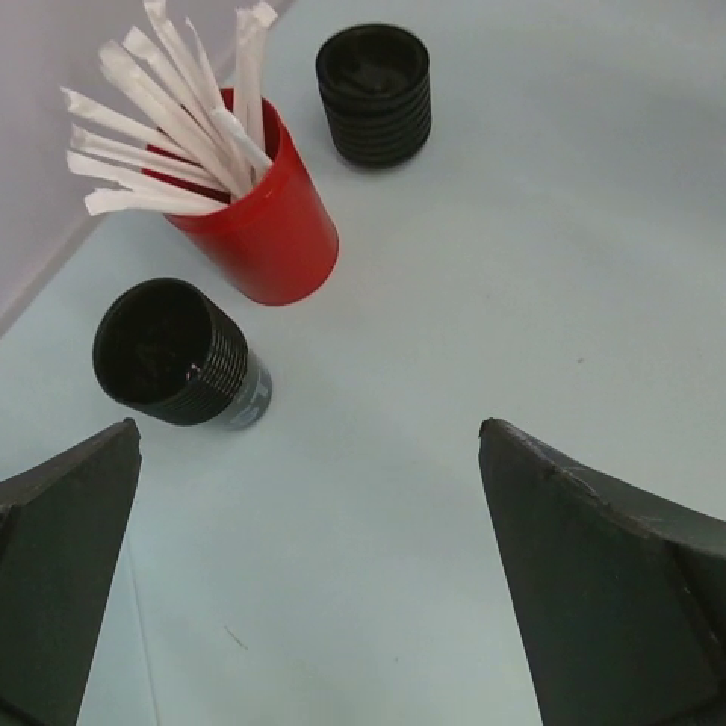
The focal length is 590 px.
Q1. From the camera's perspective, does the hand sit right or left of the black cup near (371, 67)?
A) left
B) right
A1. A

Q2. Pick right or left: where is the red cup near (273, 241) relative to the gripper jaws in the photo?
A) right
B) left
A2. B

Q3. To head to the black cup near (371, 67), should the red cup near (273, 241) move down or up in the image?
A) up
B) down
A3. A

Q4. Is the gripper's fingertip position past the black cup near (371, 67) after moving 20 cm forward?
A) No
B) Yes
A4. A

